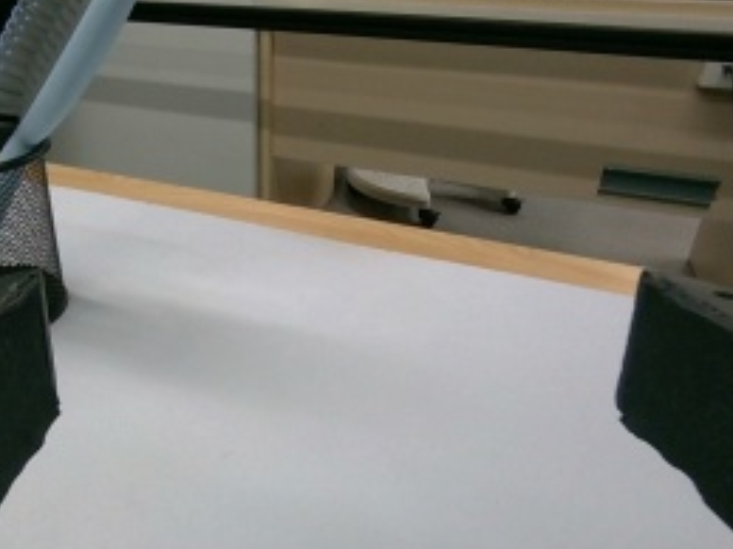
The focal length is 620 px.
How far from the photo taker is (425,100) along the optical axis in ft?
4.665

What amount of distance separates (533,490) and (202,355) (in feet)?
0.543

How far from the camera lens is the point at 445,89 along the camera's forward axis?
4.590 feet

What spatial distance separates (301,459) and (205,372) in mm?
75

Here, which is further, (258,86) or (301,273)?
(258,86)

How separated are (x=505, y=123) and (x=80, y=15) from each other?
1.249m

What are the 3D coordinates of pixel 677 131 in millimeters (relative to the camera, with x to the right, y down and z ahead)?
(609, -285, 1304)

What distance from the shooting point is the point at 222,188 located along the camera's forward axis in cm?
161.8

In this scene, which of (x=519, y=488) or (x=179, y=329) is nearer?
(x=519, y=488)

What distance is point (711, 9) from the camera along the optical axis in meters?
1.169

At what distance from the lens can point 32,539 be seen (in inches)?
8.12

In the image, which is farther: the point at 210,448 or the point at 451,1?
the point at 451,1

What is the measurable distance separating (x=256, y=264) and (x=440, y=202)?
184.5cm

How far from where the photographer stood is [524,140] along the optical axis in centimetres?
140.9

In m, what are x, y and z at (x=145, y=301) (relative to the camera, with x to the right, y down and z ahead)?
(-0.131, 0.016, 0.352)

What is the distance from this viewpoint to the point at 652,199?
1383 mm

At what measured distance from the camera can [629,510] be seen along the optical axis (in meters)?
0.252
